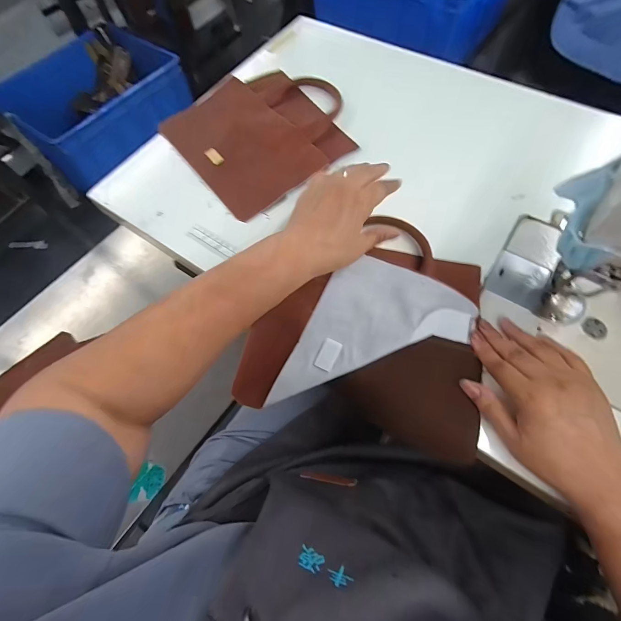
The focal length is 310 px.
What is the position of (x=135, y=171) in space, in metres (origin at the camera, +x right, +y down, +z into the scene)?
(-0.257, -0.203, 0.462)

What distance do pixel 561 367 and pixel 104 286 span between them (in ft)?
2.673

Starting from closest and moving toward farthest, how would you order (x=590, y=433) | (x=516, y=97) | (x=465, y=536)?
1. (x=590, y=433)
2. (x=465, y=536)
3. (x=516, y=97)

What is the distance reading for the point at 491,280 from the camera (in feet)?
1.200

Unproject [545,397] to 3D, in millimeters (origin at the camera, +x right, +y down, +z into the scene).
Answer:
(196, 72, 262)

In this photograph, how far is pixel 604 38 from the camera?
2.337 ft

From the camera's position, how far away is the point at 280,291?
28.2 centimetres

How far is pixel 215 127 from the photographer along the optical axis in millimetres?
470

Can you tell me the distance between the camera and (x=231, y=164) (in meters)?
0.447

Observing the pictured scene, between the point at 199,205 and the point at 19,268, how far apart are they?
4.843 ft

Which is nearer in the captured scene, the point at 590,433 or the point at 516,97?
the point at 590,433

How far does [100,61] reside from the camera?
4.346 ft

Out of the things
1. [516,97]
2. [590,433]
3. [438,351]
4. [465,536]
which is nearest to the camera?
[590,433]

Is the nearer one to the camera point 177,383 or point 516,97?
point 177,383

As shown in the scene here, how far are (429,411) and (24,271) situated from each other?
5.883 ft

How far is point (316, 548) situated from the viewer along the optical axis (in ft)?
0.751

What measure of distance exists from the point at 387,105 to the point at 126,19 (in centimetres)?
198.7

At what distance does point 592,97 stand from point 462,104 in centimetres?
67.4

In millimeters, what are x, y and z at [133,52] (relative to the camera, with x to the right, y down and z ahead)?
(-769, -1123, 1371)

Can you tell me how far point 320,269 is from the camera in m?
0.289

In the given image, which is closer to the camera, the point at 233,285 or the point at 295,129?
the point at 233,285

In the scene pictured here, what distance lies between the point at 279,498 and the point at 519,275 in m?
0.352

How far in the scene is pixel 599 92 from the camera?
31.77 inches
